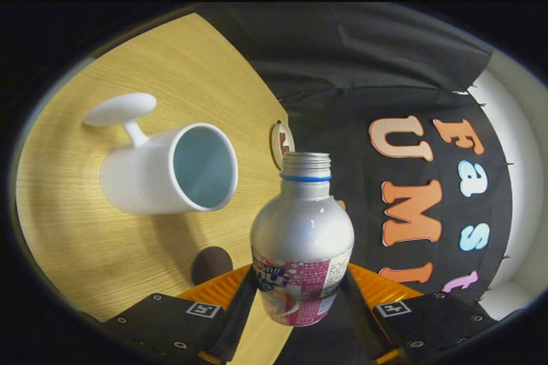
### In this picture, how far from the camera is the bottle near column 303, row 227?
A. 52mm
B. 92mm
B.

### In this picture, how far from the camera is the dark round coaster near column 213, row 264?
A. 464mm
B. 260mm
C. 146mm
B.

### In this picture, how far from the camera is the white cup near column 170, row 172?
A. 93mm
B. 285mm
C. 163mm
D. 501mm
A.

